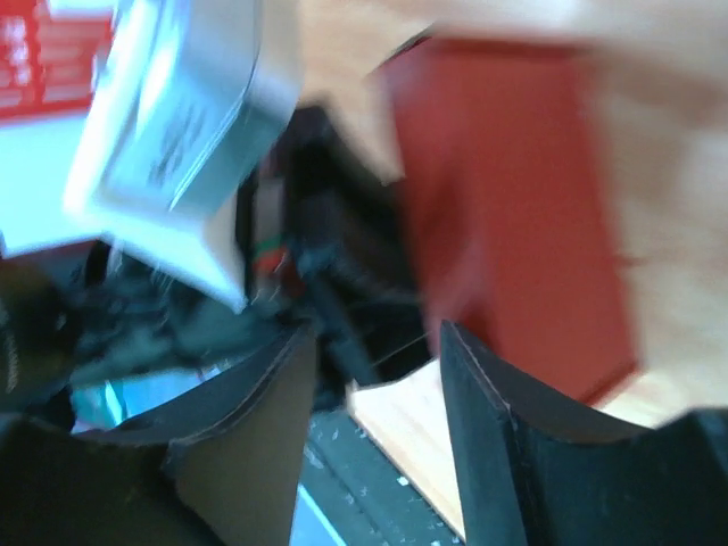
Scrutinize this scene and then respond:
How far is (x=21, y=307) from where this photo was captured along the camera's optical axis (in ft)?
0.430

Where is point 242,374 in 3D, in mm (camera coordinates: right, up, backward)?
(-24, -20, -98)

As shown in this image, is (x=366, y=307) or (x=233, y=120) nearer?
(x=233, y=120)

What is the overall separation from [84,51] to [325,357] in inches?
12.72

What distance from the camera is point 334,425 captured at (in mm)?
371

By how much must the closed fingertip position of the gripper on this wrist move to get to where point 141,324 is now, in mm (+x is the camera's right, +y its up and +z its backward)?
(-71, 0, -10)

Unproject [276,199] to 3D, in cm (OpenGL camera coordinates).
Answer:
(-2.4, 2.0, -13.5)

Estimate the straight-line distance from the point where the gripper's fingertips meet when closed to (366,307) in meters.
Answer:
0.017

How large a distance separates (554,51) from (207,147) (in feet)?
0.440

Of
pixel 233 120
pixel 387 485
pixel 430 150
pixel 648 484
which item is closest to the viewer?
pixel 648 484

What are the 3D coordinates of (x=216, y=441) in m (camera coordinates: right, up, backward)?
(-0.019, -0.022, -0.064)

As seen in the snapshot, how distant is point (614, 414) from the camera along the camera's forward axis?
0.667ft

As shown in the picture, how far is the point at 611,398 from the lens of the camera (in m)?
0.184

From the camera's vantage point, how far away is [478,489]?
9.8cm

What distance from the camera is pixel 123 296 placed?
0.158 m

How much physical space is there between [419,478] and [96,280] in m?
0.234

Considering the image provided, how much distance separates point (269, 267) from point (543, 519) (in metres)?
0.090

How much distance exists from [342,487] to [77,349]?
10.97 inches

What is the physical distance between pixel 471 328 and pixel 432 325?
0.018 metres

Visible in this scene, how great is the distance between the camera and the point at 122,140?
3.61 inches

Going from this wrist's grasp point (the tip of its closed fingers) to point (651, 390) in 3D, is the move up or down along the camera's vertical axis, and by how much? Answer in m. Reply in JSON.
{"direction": "down", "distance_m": 0.030}

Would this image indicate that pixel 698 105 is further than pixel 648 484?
Yes

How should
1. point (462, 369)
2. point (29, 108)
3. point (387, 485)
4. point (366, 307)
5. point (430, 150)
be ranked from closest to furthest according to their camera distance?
1. point (462, 369)
2. point (430, 150)
3. point (366, 307)
4. point (387, 485)
5. point (29, 108)

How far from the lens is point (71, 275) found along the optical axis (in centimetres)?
15.7

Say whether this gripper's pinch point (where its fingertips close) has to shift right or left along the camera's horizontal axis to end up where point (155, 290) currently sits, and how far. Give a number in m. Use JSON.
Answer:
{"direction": "left", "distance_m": 0.066}

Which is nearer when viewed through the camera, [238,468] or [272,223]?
[238,468]

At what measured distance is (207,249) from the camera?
11.7cm
